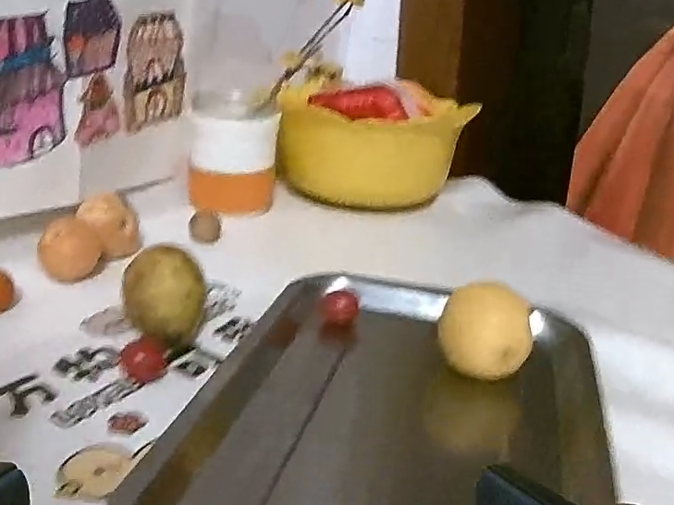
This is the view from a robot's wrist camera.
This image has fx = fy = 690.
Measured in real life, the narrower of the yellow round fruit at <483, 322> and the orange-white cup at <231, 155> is the yellow round fruit.
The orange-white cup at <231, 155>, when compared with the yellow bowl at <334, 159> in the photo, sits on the left.
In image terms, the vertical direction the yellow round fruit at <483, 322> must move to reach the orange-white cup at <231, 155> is up.
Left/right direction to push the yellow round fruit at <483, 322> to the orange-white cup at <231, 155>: left.
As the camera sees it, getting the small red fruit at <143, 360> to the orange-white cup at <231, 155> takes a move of 4 centimetres to the right, 16 centimetres up and 23 centimetres forward.
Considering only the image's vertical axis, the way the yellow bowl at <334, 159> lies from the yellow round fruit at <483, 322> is up.
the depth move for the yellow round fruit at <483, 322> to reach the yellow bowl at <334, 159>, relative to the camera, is farther
